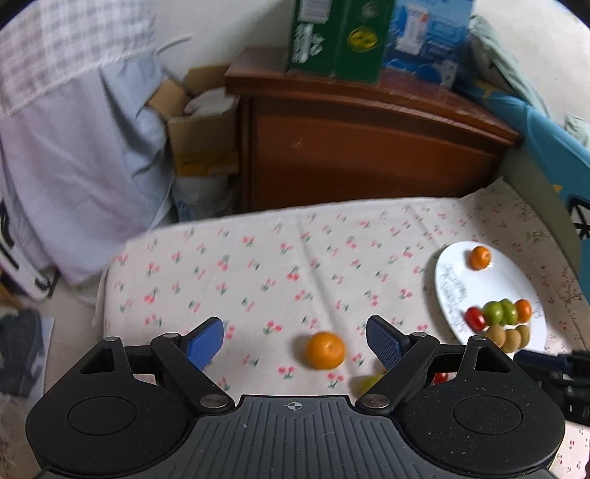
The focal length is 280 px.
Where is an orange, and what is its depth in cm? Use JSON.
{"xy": [324, 351], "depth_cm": 22.0}
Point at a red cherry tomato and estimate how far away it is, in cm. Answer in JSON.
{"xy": [474, 318], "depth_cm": 26.0}
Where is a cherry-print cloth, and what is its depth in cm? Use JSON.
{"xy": [281, 276], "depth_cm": 29.4}
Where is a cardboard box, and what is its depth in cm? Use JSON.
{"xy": [203, 147], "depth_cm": 46.9}
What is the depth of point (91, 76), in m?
0.26
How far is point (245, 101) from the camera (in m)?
0.31
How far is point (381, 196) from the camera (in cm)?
44.3
